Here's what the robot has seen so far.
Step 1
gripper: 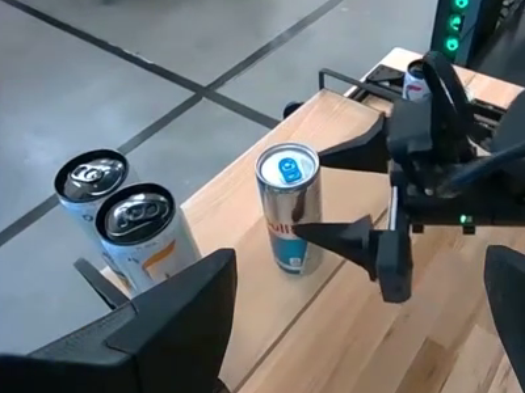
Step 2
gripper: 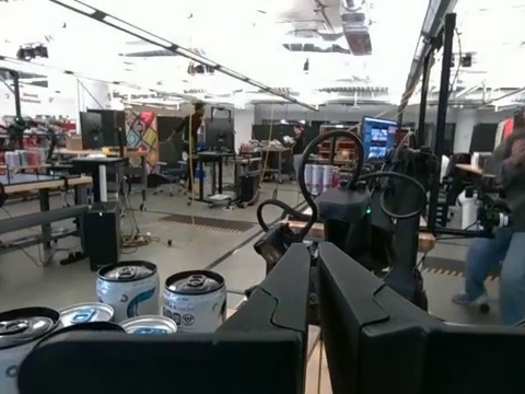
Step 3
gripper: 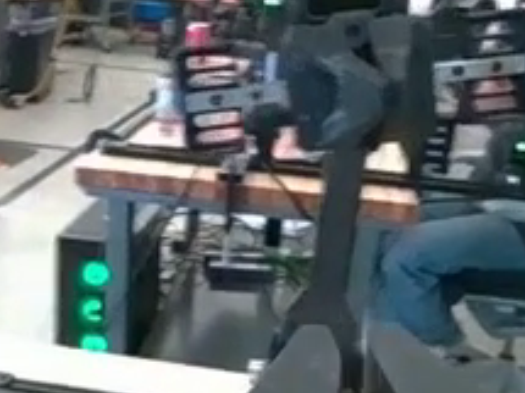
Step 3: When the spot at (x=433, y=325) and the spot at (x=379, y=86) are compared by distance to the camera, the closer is the spot at (x=379, y=86).
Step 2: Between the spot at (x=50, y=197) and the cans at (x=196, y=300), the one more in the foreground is the cans at (x=196, y=300).
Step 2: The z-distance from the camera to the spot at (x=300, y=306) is 0.066 metres.
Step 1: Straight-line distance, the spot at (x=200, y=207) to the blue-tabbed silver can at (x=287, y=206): 0.190 metres.
